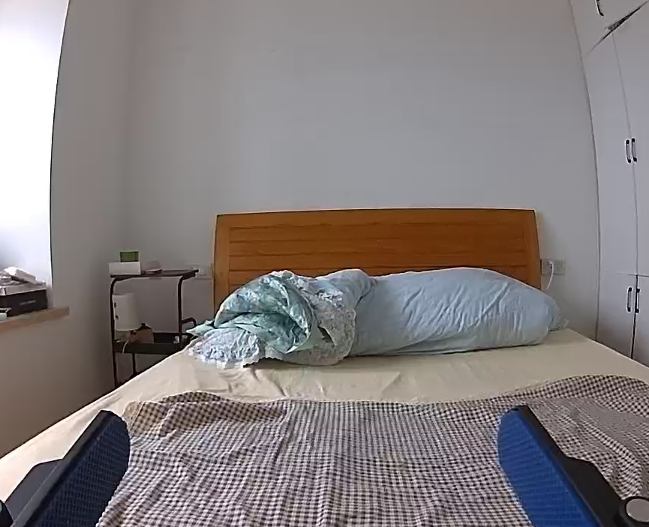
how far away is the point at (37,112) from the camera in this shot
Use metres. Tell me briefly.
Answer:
Roughly 1.81 metres.
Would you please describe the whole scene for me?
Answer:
This is a bedroom with plain pale walls, a bed with a wooden headboard, and bedding bundled near the head of the bed. A small dark-framed stand is to the left of the bed, and tall white cupboards are on the right. Two blue gripper fingers show at the bottom of the view.
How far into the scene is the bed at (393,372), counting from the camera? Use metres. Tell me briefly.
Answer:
1.51 metres, roughly.
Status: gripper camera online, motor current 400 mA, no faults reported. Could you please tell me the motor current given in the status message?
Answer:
It is 400 mA.
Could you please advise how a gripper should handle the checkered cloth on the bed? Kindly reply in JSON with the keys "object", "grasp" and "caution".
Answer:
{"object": "checkered cloth", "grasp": "pinch a free edge or a raised fold and lift slowly", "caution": "avoid catching the sheet underneath"}
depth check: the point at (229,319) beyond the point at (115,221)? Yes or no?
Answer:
No.
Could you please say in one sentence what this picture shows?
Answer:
The picture shows a bed with rumpled light blue bedding and a checkered cloth in a bedroom, seen from between two blue gripper fingers.
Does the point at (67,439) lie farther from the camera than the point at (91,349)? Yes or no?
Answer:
No.
